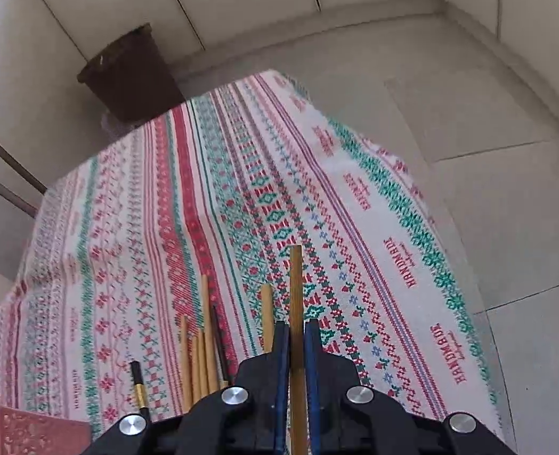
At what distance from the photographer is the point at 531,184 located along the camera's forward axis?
0.467m

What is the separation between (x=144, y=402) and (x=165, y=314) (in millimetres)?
75

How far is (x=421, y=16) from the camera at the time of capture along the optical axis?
89.6 centimetres

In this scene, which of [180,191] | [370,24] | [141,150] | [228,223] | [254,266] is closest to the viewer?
[254,266]

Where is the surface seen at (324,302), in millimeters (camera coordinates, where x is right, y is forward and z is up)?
(30, 216, -50)

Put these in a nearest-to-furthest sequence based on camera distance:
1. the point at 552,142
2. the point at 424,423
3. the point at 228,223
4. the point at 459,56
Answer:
the point at 424,423, the point at 228,223, the point at 552,142, the point at 459,56

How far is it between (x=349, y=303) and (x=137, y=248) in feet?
0.676

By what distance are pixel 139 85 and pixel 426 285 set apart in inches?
34.86

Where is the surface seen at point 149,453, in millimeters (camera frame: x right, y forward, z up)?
(-31, 59, -51)

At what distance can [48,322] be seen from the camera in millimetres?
303

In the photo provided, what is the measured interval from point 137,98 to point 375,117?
2.105 ft

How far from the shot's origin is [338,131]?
305mm

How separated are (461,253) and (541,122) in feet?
1.344

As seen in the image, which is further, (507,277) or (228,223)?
(507,277)

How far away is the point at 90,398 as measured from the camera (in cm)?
23.3

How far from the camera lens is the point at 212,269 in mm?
262

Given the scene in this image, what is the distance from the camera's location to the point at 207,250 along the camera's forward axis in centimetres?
27.1

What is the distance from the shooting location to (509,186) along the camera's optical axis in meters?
0.481

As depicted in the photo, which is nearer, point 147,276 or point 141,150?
point 147,276

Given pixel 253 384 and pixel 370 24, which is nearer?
pixel 253 384

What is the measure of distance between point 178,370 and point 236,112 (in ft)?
0.925

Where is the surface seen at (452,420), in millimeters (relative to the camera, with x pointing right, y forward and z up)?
(41, 61, -46)

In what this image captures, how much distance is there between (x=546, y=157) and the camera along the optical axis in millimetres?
482
